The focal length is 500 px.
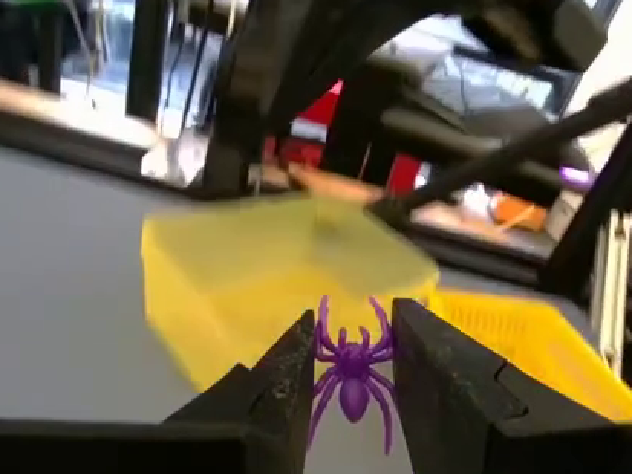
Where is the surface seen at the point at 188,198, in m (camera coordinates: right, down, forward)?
(-0.127, -0.039, 0.487)

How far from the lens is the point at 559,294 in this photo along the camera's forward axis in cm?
51.7

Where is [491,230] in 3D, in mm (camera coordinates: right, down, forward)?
(223, -9, 641)

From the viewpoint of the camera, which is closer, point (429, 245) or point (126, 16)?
point (429, 245)

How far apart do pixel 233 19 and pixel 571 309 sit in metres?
0.666

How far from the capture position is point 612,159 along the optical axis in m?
0.460

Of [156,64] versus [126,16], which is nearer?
[156,64]

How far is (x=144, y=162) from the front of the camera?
48.7 cm

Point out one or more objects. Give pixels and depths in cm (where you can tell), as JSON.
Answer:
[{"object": "yellow bin", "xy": [283, 268], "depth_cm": 42.5}, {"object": "purple spider", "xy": [354, 375], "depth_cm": 10.8}, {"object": "legs", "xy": [383, 346]}]

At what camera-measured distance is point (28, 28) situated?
5.916 feet

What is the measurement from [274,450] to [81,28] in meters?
2.324

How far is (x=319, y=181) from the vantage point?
0.621 metres

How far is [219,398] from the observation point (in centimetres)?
6.2

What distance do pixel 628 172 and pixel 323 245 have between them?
0.924ft

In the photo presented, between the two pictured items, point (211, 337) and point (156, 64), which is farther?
point (156, 64)

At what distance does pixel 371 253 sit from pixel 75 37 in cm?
203.2

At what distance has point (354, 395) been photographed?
10.3 cm

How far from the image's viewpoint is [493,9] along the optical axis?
0.188 meters
